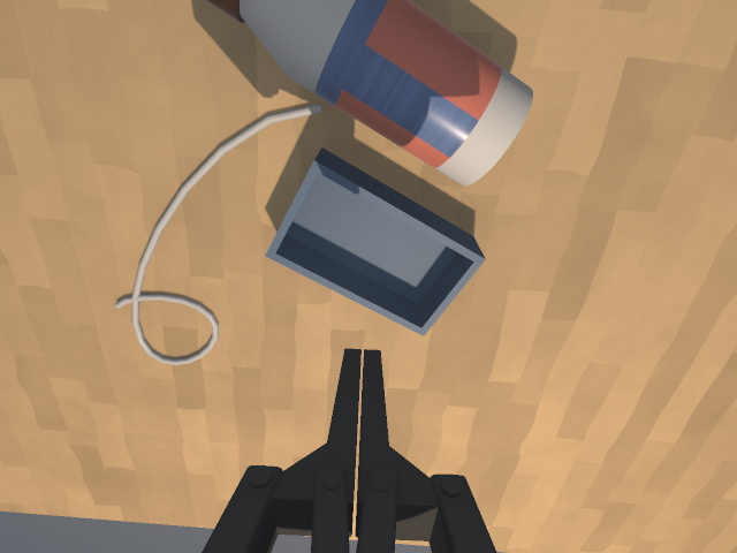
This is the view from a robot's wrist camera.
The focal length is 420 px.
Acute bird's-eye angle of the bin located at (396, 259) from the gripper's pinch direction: 28 deg
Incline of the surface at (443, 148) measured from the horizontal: 33 deg
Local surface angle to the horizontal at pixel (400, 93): 12 deg
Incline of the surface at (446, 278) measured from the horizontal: 89 deg
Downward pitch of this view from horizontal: 62 deg
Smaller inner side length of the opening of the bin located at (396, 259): 4.4 cm
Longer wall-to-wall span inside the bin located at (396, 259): 8.2 cm
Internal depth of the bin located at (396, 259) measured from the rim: 2.3 cm
